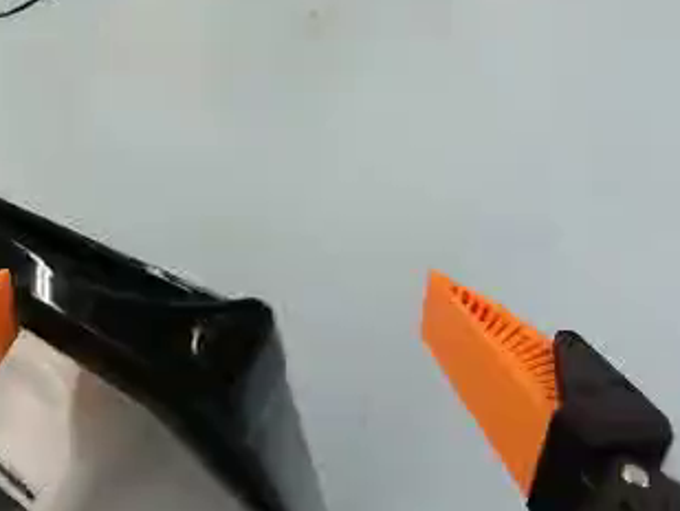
Can you tell how far the spot at (320, 73) is from the camera?

Close to 1.45 m.

what's the gap in depth from the spot at (320, 258) to the spot at (632, 135)

Just about 0.18 m.

Pick the nearer of the spot at (529, 470) and the spot at (670, 357).

That would be the spot at (529, 470).

Distance between the spot at (520, 168) and the spot at (632, 135) please

It comes to 0.26 m.

So how far away from us is the spot at (520, 168) in this picture?

I'd say 1.25 m.

Straight-line distance, the spot at (320, 73) to the spot at (502, 142)?

My estimate is 0.51 m.

